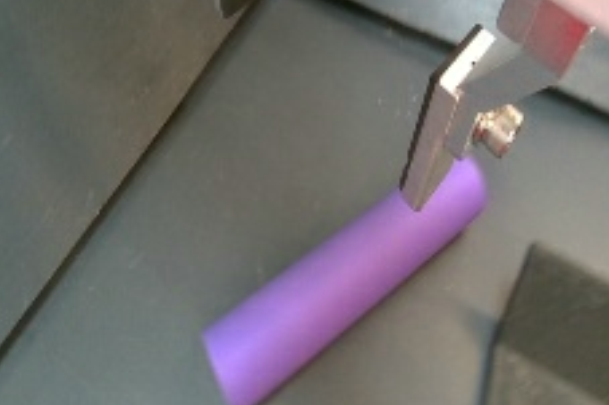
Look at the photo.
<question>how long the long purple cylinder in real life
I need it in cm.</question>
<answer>I'd say 14.9 cm.</answer>
